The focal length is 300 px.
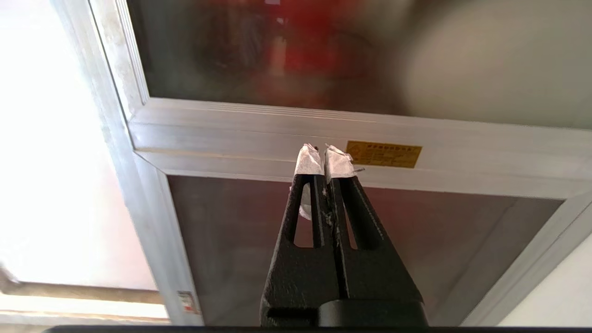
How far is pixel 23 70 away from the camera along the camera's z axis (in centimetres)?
54.7

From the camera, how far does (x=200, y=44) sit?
30.9 cm

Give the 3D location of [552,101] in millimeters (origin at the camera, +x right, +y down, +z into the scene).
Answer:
(301, -80, 348)

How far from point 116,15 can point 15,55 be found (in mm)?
412

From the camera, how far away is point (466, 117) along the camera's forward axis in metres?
0.36

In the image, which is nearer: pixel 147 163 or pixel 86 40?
pixel 86 40

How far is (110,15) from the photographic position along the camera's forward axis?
0.29 meters

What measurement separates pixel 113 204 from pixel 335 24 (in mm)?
724

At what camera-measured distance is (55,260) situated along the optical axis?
36.00 inches

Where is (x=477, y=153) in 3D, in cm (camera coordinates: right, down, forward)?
(22.7, -1.9, 37.4)

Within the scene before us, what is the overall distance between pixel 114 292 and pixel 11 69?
761 mm

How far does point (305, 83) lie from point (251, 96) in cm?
6.3

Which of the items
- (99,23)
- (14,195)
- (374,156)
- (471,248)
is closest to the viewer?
(99,23)

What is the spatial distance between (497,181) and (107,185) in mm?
796

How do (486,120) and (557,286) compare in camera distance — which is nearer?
(486,120)

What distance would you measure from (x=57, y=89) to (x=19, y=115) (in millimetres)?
120

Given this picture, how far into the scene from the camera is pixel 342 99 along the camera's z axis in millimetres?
341

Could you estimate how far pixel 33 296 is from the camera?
3.260 feet

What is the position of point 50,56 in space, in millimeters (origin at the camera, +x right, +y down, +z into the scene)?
(-445, -202, 530)

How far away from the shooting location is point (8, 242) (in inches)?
33.96

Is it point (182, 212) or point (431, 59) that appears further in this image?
point (182, 212)

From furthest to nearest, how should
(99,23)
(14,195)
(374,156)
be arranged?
(14,195) → (374,156) → (99,23)

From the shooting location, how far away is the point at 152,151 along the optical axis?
1.247ft
